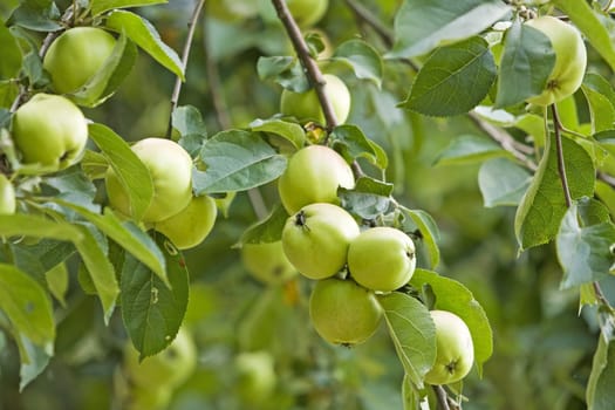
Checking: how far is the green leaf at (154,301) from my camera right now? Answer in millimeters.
about 1006 mm
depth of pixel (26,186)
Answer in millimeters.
about 878 mm
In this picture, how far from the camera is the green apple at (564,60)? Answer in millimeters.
about 920 mm
